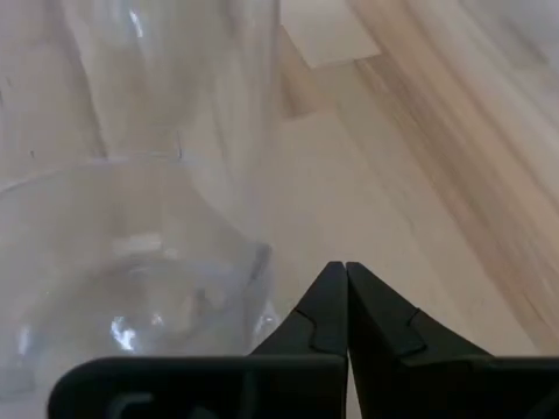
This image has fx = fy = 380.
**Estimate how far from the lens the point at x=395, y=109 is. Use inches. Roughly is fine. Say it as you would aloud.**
Seven inches.

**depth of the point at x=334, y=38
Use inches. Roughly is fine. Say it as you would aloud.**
Seven inches.

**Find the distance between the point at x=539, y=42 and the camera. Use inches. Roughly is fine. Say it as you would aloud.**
Eight inches.

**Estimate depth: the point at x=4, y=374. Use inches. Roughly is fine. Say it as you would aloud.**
Four inches.

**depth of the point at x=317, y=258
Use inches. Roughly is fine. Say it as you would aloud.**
Five inches.

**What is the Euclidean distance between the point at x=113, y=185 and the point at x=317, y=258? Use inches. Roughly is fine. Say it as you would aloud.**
Three inches.

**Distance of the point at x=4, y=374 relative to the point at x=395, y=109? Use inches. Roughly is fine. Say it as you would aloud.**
Seven inches.

